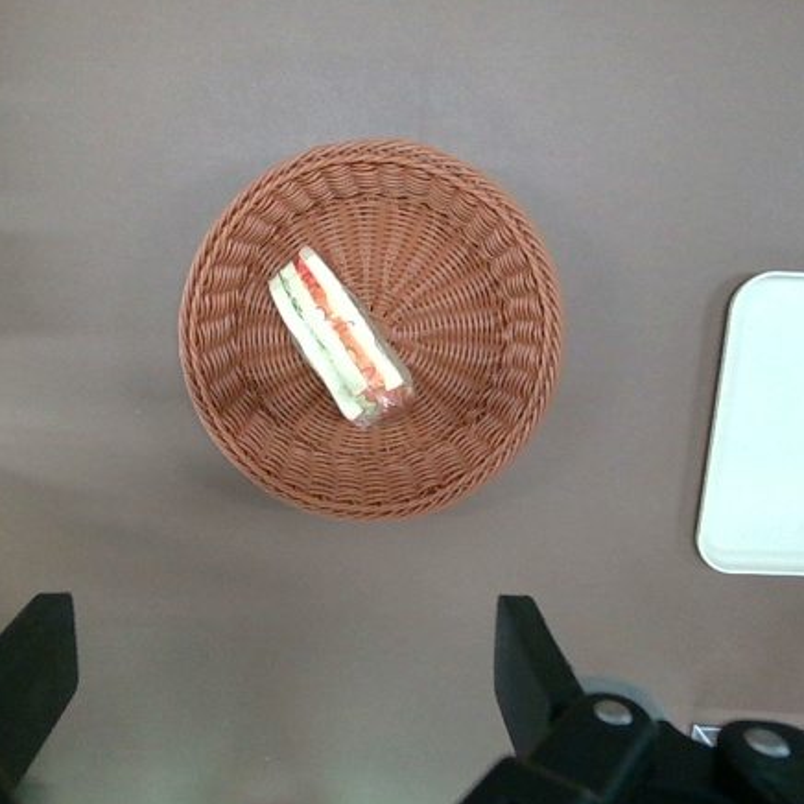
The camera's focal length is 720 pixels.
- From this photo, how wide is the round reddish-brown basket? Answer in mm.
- around 291 mm
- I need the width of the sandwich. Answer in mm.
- around 52 mm
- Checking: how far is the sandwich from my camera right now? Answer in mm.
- around 499 mm
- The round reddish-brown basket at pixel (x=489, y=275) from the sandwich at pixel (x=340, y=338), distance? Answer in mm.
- around 152 mm
